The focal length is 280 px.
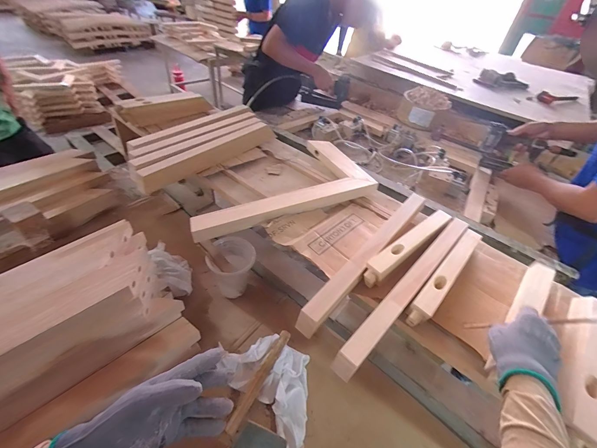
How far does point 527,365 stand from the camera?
305 mm

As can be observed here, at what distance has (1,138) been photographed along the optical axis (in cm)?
137.5

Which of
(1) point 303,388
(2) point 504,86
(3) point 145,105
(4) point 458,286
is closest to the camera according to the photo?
(4) point 458,286

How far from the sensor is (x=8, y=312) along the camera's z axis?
37.6 centimetres

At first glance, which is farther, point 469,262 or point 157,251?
point 157,251

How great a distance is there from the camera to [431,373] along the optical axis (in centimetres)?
61.5

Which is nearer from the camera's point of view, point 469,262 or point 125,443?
point 125,443

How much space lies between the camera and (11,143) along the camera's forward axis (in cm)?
134.6

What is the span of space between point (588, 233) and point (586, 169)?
0.187 m

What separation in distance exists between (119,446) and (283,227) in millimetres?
404

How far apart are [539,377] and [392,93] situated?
5.801 ft

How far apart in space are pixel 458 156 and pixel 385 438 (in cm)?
115.7

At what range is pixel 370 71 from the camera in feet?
5.628

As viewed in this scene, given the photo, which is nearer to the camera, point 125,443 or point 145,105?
point 125,443

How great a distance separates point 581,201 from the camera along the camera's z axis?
0.772 m

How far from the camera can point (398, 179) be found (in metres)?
1.139

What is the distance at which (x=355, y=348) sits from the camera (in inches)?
14.78

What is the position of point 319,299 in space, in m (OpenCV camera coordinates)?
(0.032, 0.114, 0.422)

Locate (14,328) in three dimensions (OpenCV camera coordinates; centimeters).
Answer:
(-37.0, 13.6, 36.2)

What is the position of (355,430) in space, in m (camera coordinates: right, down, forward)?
(0.115, 0.414, 0.559)

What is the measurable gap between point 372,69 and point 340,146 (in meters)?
0.772

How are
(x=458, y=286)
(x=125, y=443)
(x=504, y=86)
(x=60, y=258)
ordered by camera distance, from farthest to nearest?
(x=504, y=86)
(x=458, y=286)
(x=60, y=258)
(x=125, y=443)

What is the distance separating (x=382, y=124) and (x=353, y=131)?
0.218m
